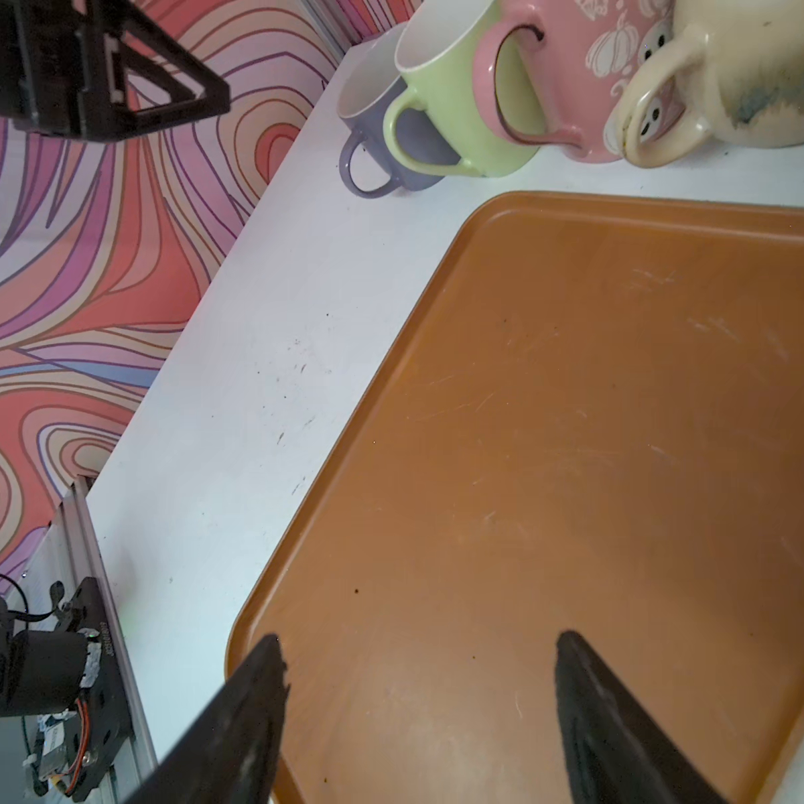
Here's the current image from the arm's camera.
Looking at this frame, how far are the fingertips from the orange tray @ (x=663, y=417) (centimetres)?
It's 17.7 cm.
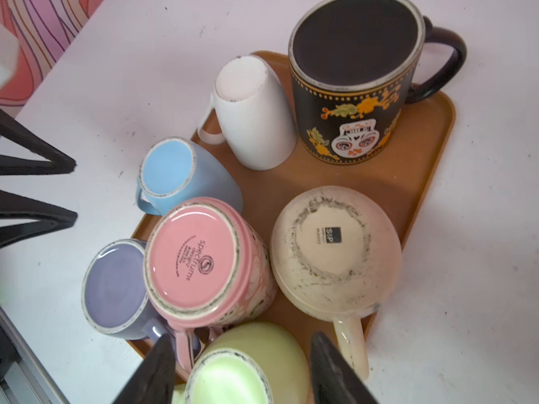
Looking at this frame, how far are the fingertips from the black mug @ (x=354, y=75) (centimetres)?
It's 19.6 cm.
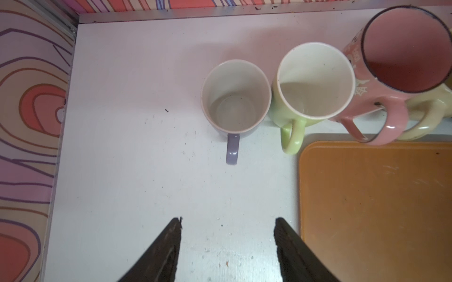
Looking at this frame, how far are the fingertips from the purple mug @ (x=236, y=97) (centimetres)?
It's 22.1 cm.
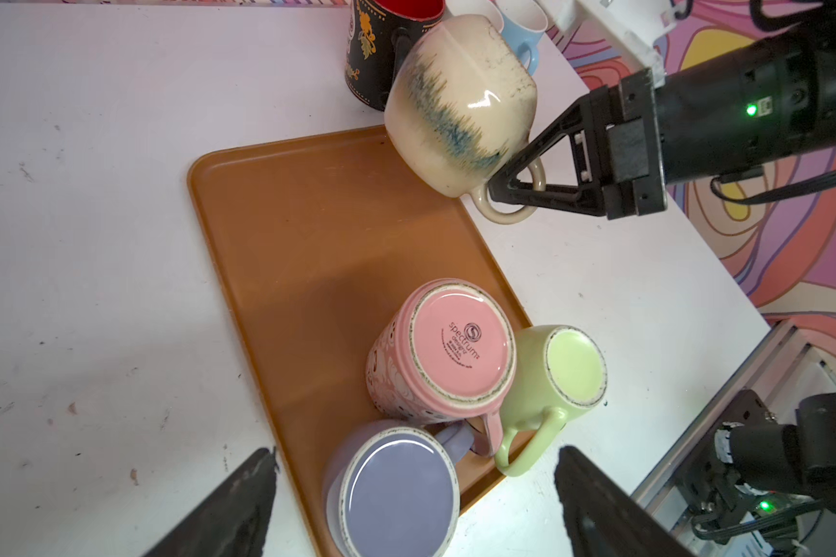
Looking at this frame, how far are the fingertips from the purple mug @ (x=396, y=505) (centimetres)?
It's 12.2 cm.
